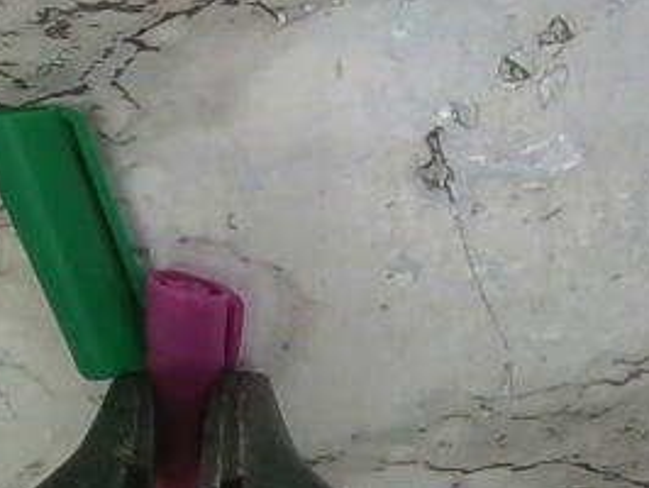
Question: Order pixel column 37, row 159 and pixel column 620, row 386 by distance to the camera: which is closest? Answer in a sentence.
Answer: Pixel column 37, row 159 is closest.

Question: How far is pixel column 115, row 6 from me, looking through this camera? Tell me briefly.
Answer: About 13.1 cm.

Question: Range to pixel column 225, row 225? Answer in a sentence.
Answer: The depth is 14.2 cm.

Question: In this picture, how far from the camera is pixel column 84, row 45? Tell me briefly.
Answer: Estimated at 13.2 cm.

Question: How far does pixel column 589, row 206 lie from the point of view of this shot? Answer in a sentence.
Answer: Its depth is about 14.6 cm.

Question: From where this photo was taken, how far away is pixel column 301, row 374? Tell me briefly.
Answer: About 15.1 cm.

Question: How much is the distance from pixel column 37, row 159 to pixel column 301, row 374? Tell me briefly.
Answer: ~5.3 cm

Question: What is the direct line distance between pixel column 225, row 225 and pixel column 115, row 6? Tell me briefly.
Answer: approx 3.5 cm

